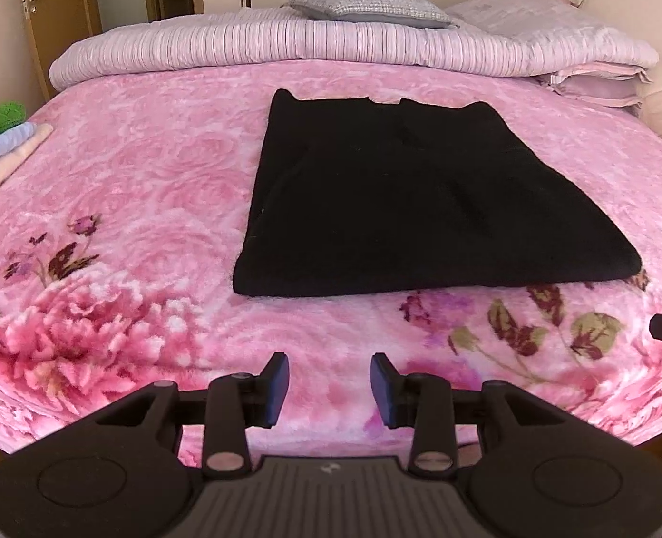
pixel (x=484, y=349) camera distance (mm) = 257
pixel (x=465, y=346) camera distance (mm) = 258
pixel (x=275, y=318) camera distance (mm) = 270
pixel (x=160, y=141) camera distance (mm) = 501
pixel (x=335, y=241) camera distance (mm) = 300
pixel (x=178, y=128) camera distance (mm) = 535
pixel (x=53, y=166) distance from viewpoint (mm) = 457
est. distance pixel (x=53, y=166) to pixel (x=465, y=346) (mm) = 666
